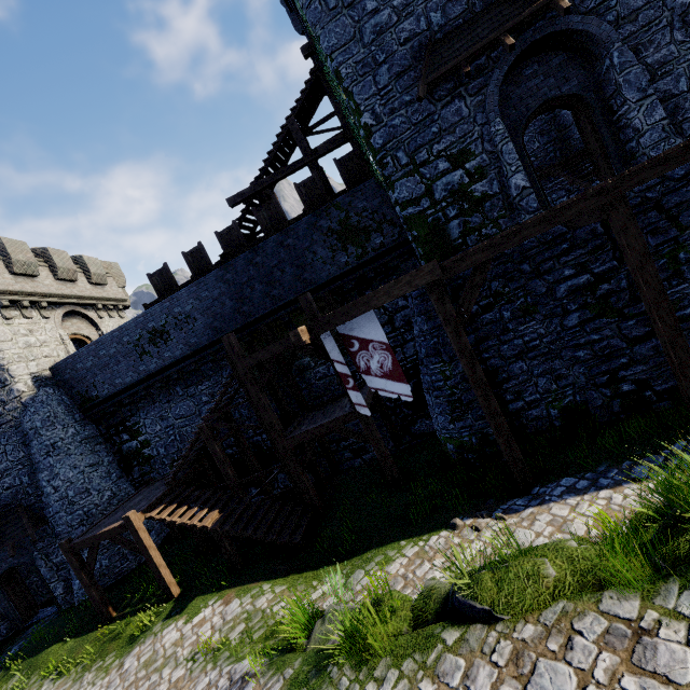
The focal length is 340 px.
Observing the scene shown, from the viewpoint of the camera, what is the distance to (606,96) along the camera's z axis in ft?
31.7

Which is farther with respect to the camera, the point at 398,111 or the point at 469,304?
the point at 398,111

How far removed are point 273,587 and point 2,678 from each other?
11.8 meters

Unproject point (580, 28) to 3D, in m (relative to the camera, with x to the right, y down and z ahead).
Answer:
(6.05, -8.13, 8.86)

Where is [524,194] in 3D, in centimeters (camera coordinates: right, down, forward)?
(509, -426, 977)

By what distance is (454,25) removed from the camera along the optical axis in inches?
377

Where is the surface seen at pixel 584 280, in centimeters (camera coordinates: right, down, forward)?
(655, -175, 942)

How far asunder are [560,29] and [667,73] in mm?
2897

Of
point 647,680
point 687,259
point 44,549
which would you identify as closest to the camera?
point 647,680

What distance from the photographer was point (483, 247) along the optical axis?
25.8 feet

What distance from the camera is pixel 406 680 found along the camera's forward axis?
4.21 m

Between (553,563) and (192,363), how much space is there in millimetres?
14759

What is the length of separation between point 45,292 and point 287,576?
18.7 m

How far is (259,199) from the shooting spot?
15.3 meters

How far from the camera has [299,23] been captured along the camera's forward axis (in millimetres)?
19297

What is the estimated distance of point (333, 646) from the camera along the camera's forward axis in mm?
5148

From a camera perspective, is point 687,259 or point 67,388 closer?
point 687,259

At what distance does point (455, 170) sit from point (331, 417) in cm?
859

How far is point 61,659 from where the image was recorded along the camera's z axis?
11430 mm

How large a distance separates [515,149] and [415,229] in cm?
375

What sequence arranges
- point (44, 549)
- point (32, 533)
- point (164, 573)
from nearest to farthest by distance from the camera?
point (164, 573) → point (32, 533) → point (44, 549)

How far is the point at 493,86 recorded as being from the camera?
9.55 meters

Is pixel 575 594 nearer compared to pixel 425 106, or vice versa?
pixel 575 594
